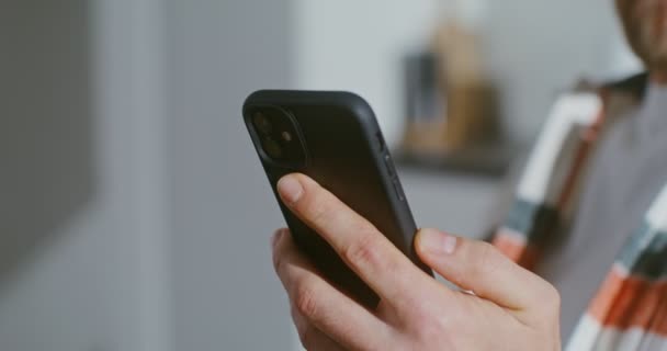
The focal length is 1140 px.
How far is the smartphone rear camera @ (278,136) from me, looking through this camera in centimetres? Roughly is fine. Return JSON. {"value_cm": 58}
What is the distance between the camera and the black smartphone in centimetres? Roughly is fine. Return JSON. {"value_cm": 56}
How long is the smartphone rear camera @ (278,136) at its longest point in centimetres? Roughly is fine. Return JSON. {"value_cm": 4}
